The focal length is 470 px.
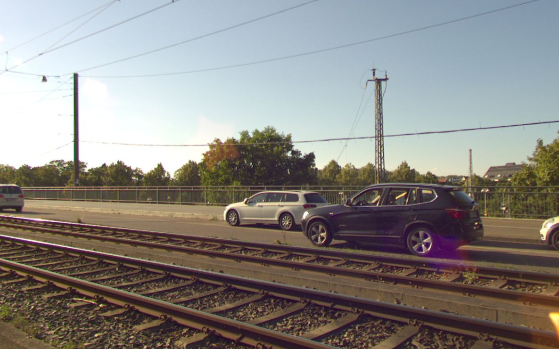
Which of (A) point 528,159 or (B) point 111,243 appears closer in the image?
(B) point 111,243

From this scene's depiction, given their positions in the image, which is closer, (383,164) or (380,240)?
(380,240)

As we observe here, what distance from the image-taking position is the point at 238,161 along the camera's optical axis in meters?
33.2

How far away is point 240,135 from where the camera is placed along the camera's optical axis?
120ft

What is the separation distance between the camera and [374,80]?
135 ft

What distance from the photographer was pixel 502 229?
970cm

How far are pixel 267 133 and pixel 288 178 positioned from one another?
180 inches

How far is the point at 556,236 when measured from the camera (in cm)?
1204

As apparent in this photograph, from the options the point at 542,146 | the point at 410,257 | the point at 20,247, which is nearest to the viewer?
the point at 410,257

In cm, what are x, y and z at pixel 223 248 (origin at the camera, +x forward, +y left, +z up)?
(1055, 128, -163)

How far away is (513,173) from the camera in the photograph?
931 inches

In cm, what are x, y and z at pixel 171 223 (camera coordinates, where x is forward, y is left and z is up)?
(2030, 469, -207)

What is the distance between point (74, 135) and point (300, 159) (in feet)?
71.4

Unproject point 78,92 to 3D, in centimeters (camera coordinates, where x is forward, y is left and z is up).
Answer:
(4238, 1842, 728)

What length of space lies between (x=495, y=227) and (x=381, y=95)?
32282 mm

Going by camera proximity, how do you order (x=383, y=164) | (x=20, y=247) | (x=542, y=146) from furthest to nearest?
(x=383, y=164) → (x=542, y=146) → (x=20, y=247)

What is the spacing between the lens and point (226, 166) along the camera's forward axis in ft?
107

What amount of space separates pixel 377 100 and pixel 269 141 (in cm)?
1160

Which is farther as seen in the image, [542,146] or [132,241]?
[542,146]

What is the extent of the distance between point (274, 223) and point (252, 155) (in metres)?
16.7

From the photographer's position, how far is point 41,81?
27.5 meters

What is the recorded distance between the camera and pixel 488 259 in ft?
33.5

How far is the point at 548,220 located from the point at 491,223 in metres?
3.89
